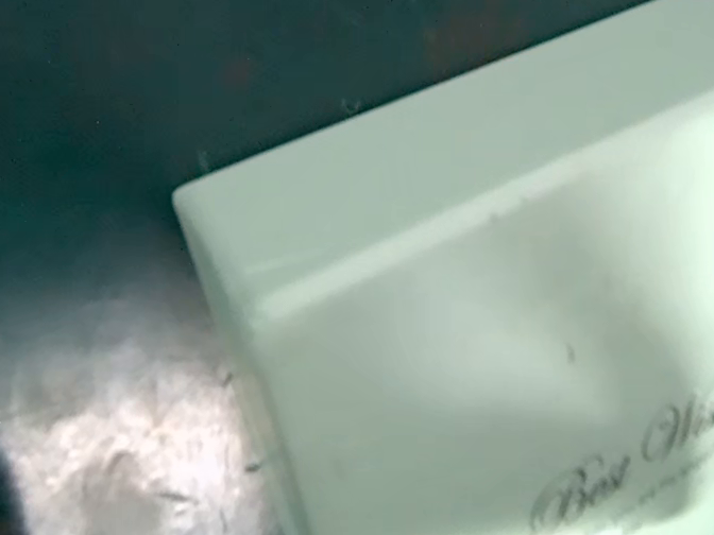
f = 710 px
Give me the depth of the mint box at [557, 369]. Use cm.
It's roughly 8.2 centimetres from the lens.

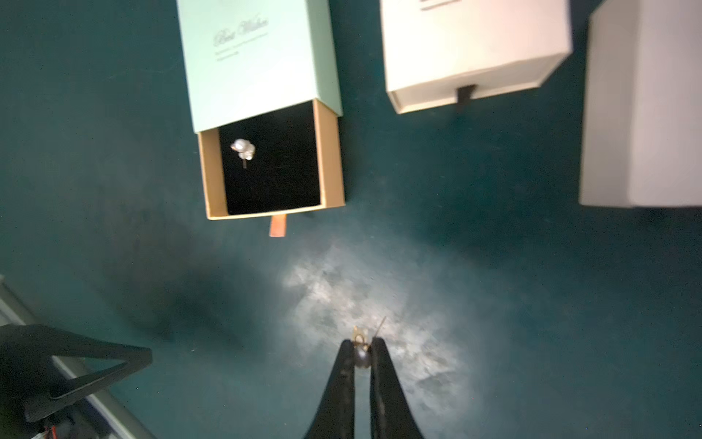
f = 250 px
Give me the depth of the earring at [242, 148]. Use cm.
It's roughly 16.4 centimetres from the lens.

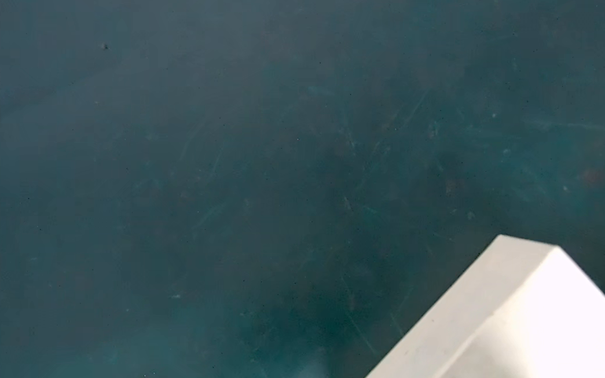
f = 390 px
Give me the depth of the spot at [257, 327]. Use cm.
It's roughly 12.8 centimetres from the lens.

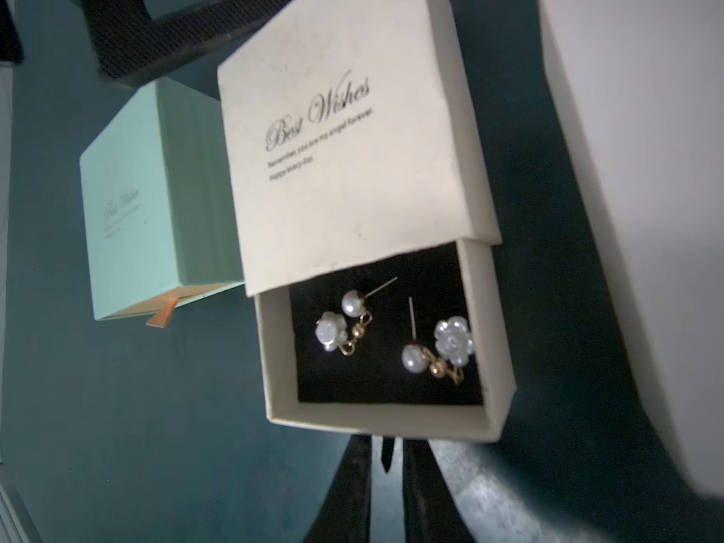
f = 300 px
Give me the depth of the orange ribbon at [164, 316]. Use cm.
It's roughly 16.7 centimetres from the lens.

